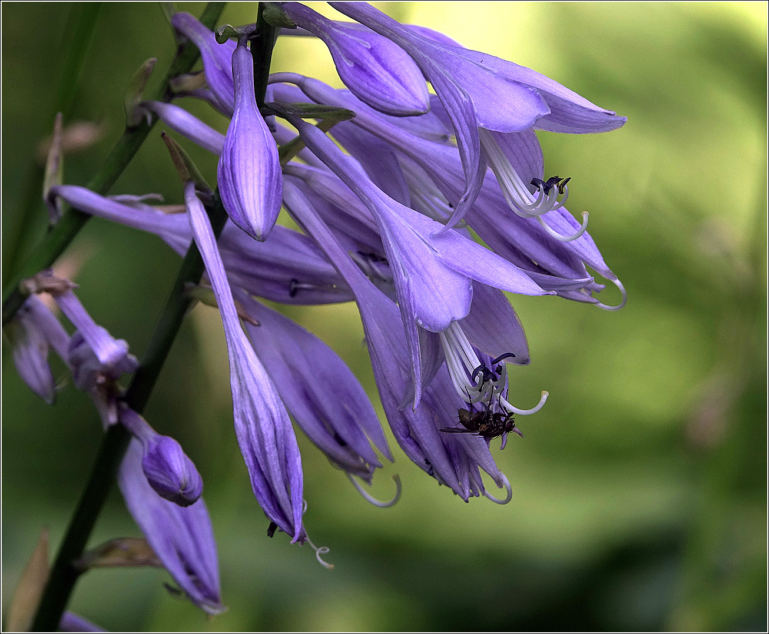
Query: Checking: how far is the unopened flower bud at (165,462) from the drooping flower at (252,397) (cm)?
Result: 2.1 cm.
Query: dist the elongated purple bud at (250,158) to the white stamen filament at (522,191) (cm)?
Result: 3.5 cm.
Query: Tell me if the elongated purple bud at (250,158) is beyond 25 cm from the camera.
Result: No.
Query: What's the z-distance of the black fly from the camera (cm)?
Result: 13.5 cm.
